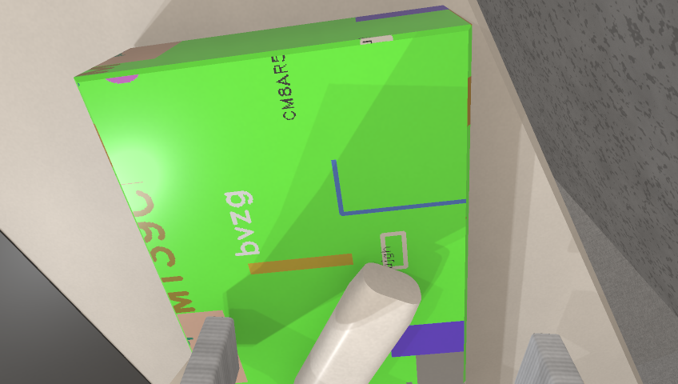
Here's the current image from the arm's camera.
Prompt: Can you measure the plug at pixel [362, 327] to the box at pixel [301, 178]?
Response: 3.4 centimeters

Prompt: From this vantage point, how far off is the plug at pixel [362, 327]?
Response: 9.4 centimeters

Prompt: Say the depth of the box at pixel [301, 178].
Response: 8.8 centimeters

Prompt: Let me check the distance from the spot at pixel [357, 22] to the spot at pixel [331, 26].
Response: 0.5 centimeters

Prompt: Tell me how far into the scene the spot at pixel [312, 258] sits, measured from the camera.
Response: 9.8 centimeters

